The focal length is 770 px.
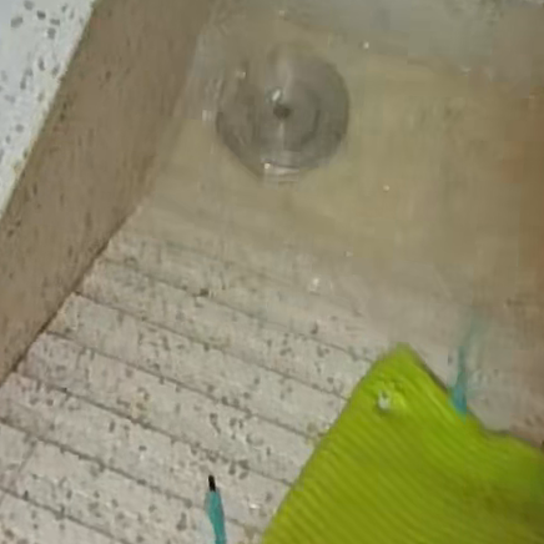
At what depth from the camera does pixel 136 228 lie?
596mm

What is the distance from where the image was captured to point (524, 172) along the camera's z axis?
57.0cm

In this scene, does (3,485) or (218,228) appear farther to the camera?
(218,228)

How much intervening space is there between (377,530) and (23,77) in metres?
0.337

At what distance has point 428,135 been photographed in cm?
59.4

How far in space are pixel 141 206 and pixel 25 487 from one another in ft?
0.740

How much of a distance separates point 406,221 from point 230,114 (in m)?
0.162

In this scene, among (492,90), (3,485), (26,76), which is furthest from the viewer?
(492,90)

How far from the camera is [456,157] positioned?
0.588 m

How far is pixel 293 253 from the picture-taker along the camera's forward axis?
59.0 centimetres

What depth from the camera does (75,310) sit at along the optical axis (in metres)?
0.552

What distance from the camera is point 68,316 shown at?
54.9cm

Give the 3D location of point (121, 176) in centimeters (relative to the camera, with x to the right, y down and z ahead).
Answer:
(-10.9, -7.0, 56.6)

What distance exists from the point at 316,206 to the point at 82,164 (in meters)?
0.186

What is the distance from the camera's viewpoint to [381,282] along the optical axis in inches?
22.63

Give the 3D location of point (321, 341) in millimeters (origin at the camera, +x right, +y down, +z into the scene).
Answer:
(35, 49, 548)

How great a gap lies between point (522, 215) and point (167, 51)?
28.7cm

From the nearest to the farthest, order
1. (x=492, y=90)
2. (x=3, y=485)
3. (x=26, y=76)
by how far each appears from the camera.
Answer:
(x=26, y=76) < (x=3, y=485) < (x=492, y=90)

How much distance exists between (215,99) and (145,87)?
79 millimetres

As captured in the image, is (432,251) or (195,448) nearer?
(195,448)

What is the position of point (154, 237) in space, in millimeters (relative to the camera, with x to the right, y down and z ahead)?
(-89, -27, 593)

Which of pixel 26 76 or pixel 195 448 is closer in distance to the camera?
pixel 26 76

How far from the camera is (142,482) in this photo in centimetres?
48.5
